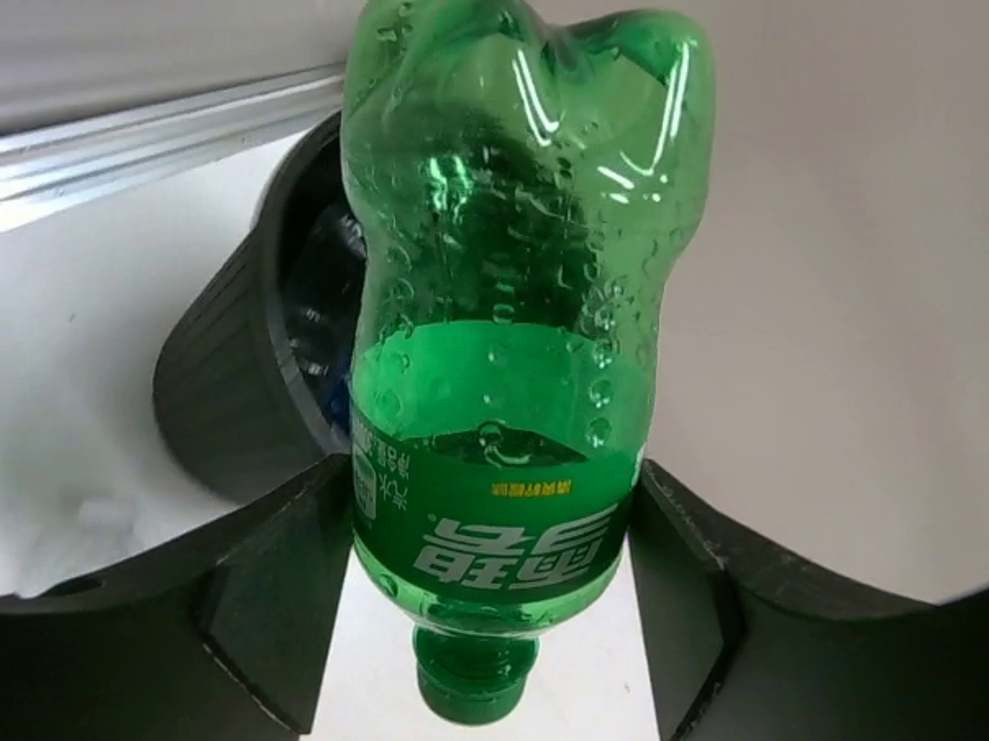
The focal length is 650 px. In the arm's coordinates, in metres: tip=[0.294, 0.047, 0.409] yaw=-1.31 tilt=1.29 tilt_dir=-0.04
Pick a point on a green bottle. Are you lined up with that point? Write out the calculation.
Green bottle: pixel (527, 156)
Spot straight below the gripper: (489, 472)
Gap right in the picture ~ -0.037 m (measured parallel to the ground, though from here the point appears right of the landing spot)
Gap up in the picture ~ 0.041 m
Picture right, in the arm's axes = (cos(yaw), sin(yaw)) = (cos(-1.31), sin(-1.31)) = (0.258, -0.966)
Picture up, in the arm's axes = (-sin(yaw), cos(yaw)) = (0.966, 0.258)
Move = gap right * picture right + gap up * picture up = -0.037 * (0.258, -0.966) + 0.041 * (0.966, 0.258) = (0.030, 0.046) m
Goal = tip + move = (0.294, 0.047) + (0.030, 0.046) = (0.324, 0.093) m
Length of the move = sqrt(0.030**2 + 0.046**2) = 0.055 m
Lined up (within 0.02 m)? 0.055 >= 0.02, so no
